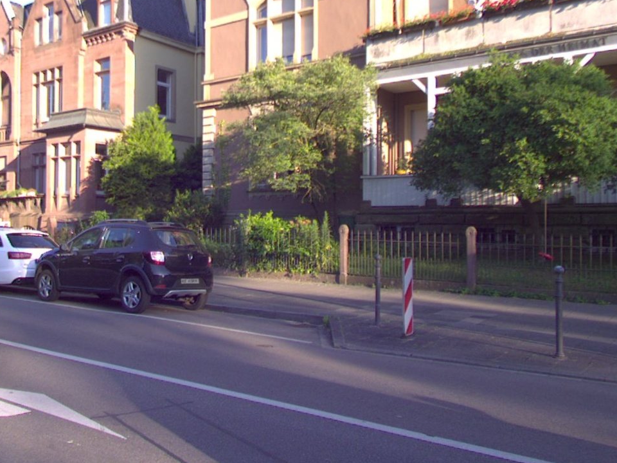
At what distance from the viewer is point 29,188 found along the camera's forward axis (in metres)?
30.9

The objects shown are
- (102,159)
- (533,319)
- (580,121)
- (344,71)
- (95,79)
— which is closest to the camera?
(533,319)

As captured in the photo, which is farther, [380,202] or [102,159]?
[102,159]

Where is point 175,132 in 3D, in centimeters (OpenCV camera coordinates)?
(-652, -473, 3069)

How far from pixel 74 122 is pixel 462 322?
20.6m

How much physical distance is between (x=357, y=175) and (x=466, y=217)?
3.90 meters

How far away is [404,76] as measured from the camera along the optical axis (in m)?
18.9

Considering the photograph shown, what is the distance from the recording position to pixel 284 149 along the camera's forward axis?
1594 centimetres

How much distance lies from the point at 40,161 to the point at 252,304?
22495 mm

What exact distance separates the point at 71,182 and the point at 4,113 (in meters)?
10.3

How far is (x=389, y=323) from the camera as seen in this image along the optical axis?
10.5 meters

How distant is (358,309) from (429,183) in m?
4.56

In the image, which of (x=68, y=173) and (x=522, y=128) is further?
(x=68, y=173)

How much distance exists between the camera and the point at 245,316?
11.7 meters

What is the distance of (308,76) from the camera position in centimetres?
1845

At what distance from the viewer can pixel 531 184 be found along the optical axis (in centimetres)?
1291

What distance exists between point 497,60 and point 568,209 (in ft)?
13.5

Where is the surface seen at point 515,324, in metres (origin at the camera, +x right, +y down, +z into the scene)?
(3.09, 1.37, 10.57)

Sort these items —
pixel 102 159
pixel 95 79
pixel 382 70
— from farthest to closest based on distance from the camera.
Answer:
pixel 95 79 → pixel 102 159 → pixel 382 70

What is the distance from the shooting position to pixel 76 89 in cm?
2900

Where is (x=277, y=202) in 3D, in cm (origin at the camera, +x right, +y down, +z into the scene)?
(-107, -95, 2192)

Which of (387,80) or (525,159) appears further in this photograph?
(387,80)

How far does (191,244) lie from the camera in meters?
11.7
